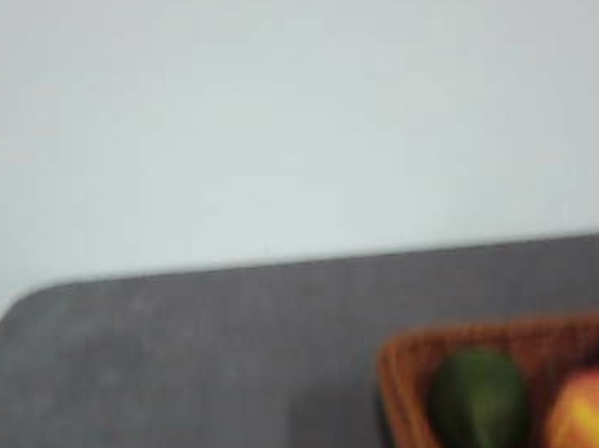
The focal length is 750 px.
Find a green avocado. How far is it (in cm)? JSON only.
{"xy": [479, 392], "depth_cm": 41.2}
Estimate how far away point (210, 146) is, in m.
0.712
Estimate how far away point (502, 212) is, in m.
0.754
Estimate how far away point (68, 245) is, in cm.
75.1
